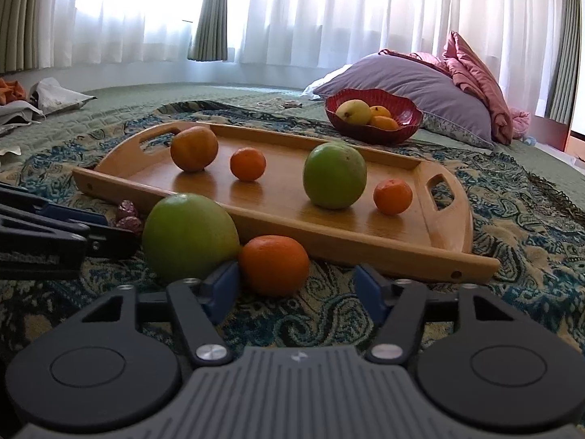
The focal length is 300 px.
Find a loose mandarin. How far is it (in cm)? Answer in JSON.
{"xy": [274, 264], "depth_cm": 15.2}
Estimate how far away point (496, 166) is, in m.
0.55
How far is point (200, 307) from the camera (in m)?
0.07
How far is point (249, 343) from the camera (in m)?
0.13
